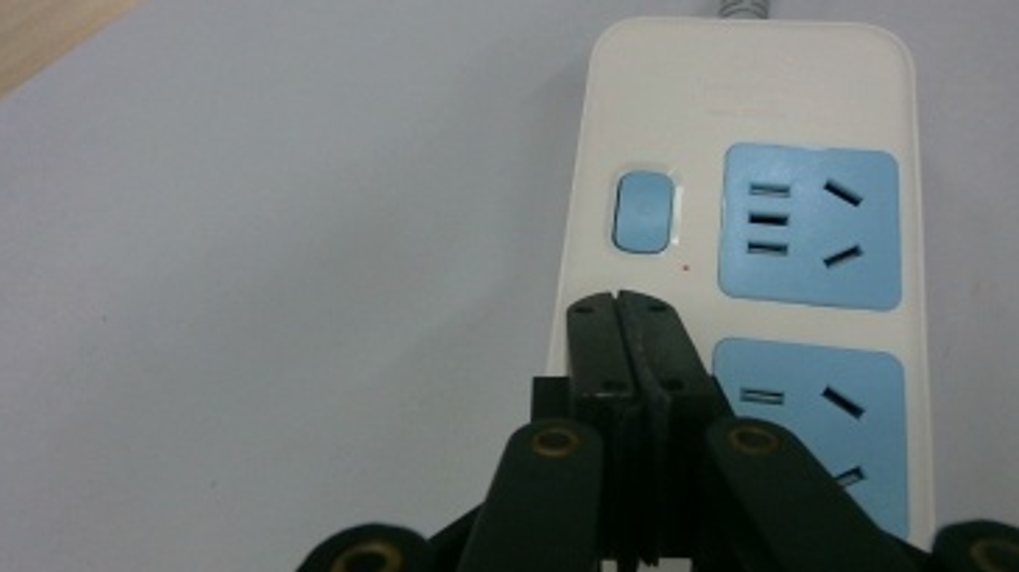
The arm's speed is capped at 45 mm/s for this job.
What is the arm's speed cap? 45 mm/s
What width must the gripper clear to close on the blue button @ x=640, y=216? Round it. Spell it out. One centimetre.
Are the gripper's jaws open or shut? The gripper's jaws are shut.
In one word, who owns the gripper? Unknown
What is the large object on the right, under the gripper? A white power strip
